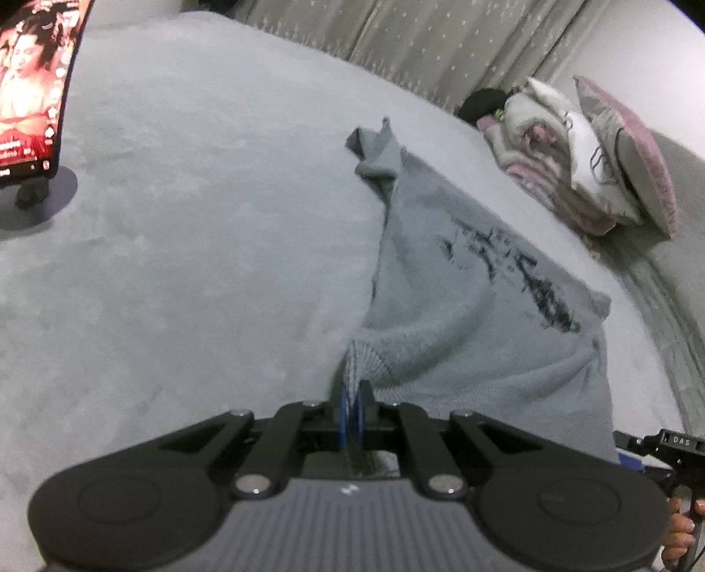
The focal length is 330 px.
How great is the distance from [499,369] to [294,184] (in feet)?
0.815

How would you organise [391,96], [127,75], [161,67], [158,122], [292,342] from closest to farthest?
[292,342], [158,122], [127,75], [161,67], [391,96]

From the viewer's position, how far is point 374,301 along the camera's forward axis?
0.233 meters

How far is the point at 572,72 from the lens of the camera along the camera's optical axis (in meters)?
1.426

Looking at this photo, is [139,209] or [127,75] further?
[127,75]

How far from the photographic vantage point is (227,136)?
1.035 ft

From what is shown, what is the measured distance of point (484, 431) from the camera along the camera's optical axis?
0.269 ft

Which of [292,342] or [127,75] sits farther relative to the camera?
[127,75]

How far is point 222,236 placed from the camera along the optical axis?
219mm

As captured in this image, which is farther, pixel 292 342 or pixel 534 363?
pixel 534 363

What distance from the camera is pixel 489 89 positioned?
5.002ft

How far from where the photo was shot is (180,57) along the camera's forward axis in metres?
0.467

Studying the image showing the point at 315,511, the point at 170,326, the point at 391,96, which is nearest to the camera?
the point at 315,511

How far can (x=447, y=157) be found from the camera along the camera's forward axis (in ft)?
2.135

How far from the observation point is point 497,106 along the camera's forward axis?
144.8 centimetres

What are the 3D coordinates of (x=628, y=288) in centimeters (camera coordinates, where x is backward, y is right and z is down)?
(-75.7, 89.4, -5.6)

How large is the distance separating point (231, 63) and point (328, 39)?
1.726 meters

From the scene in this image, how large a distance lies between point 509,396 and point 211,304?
215mm

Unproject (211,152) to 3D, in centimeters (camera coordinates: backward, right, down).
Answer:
(-28.2, -13.4, -15.2)

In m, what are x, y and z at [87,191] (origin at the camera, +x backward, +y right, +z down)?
(-0.184, -0.200, -0.089)

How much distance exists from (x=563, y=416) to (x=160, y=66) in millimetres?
771

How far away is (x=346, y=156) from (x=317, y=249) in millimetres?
216

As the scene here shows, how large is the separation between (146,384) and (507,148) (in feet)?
3.842
